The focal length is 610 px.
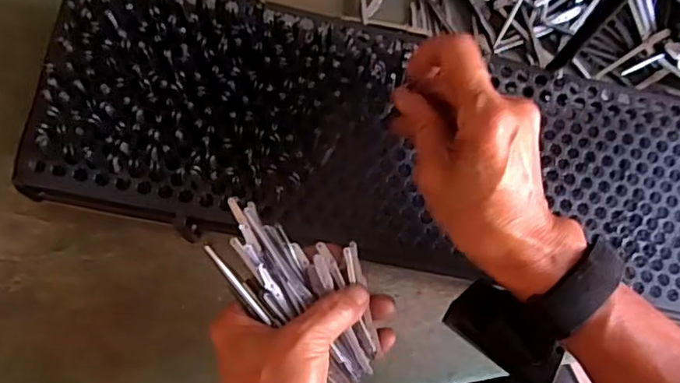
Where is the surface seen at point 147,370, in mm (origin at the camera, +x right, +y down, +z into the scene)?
(-124, 117, 391)

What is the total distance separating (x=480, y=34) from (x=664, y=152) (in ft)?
0.52

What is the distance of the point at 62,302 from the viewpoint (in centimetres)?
40.3

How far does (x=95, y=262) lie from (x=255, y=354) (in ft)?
0.57

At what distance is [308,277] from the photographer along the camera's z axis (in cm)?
32.9

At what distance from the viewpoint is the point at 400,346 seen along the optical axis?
411 mm

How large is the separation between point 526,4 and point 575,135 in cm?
12.4

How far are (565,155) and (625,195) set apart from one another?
0.05m

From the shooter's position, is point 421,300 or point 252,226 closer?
point 252,226

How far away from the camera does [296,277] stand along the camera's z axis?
12.78 inches

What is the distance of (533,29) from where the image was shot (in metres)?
0.46

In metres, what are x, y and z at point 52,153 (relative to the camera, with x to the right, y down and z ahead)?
(-0.160, -0.019, 0.359)

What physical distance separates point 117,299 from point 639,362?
32.0cm

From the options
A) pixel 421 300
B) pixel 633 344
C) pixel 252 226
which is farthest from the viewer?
pixel 421 300

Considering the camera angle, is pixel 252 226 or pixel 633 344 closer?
pixel 633 344

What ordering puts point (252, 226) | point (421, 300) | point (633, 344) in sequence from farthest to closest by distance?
1. point (421, 300)
2. point (252, 226)
3. point (633, 344)

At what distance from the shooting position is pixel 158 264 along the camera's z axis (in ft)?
1.35

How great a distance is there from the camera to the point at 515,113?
0.28 m

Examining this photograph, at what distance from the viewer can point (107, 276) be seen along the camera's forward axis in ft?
1.34

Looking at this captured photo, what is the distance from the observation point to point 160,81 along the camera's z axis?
1.189 feet

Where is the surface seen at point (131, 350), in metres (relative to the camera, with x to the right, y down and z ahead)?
(-0.135, 0.105, 0.394)

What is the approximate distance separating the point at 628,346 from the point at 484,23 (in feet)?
0.89
